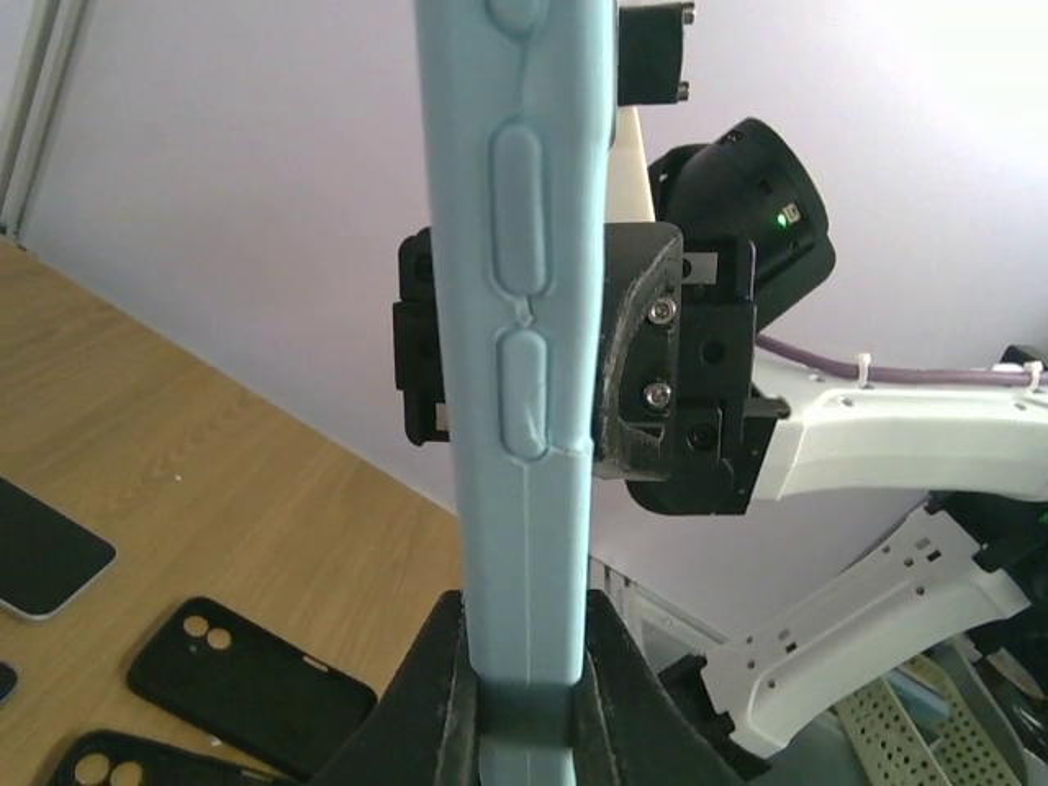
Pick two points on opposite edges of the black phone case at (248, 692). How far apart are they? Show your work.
True span ≈ 7.5 cm
Edges: (222, 739), (279, 638)
Span in pixels = sqrt((279 - 222)^2 + (739 - 638)^2) = 116 px
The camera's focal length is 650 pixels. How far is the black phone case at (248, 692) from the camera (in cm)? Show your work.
Distance = focal length * true span / span in pixels = 650 * 7.5 / 116 = 42.0 cm
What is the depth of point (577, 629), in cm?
6.6
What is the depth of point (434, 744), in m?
0.06
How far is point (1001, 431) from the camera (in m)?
0.32
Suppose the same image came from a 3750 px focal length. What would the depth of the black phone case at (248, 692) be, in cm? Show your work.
Distance = focal length * true span / span in pixels = 3750 * 7.5 / 116 = 242.5 cm
